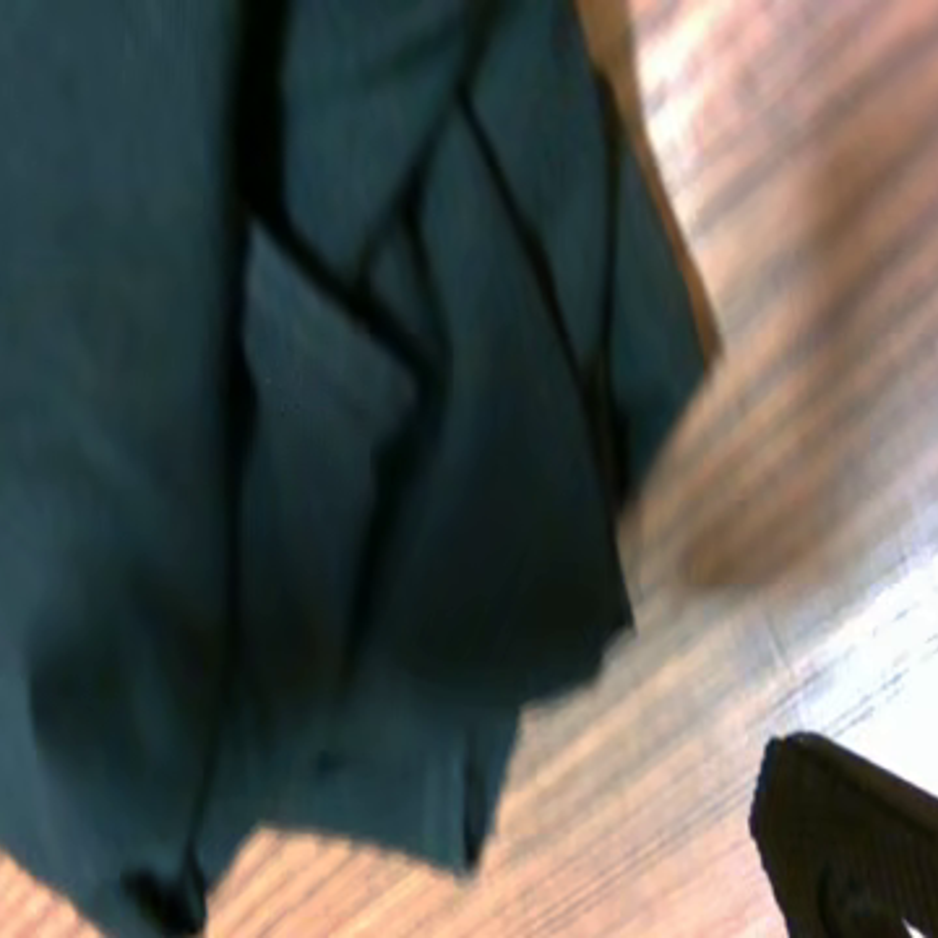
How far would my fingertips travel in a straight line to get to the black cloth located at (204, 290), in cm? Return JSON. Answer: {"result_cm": 7.0}
